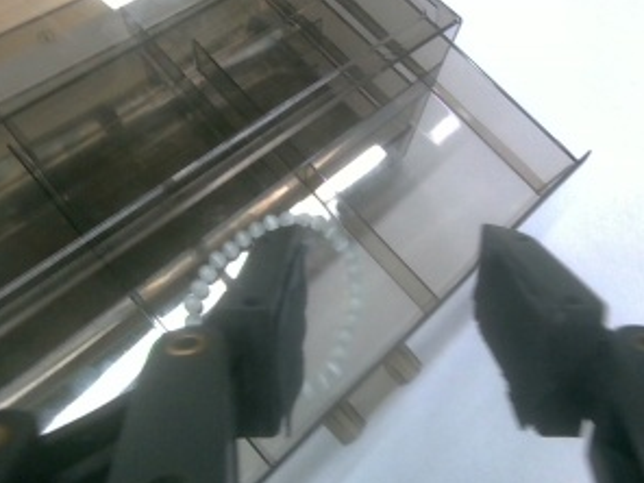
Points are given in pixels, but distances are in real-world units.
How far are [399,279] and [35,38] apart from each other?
0.203m

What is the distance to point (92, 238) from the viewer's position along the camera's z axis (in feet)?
0.441

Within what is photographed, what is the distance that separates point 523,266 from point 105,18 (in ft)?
0.762

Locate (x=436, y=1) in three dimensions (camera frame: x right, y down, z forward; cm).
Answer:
(4.3, -9.1, 17.5)

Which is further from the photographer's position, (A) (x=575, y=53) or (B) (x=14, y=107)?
(A) (x=575, y=53)

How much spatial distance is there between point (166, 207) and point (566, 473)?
0.704 feet

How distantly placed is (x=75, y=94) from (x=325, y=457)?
211 millimetres

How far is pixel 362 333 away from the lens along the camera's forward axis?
0.765ft

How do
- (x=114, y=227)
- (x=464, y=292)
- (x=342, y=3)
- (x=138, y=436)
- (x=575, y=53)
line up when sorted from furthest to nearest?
1. (x=575, y=53)
2. (x=464, y=292)
3. (x=342, y=3)
4. (x=114, y=227)
5. (x=138, y=436)

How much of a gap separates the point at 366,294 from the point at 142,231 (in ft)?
0.424

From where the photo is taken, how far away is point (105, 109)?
9.54 inches

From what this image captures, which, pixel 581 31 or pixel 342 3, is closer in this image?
pixel 342 3

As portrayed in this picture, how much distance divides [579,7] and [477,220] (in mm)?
197

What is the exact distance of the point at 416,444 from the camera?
0.217 m

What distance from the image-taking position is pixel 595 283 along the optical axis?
0.253 metres

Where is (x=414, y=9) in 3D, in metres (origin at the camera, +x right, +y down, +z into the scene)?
(0.035, -0.089, 0.178)

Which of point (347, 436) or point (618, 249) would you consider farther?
point (618, 249)

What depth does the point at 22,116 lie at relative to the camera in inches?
9.07

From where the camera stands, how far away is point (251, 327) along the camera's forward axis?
0.074 m

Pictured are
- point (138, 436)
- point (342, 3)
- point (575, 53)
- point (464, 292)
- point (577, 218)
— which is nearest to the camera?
point (138, 436)

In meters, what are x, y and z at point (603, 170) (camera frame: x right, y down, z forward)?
(0.173, -0.043, 0.279)

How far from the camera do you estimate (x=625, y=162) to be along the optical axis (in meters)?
0.283

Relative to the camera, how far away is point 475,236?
0.842ft
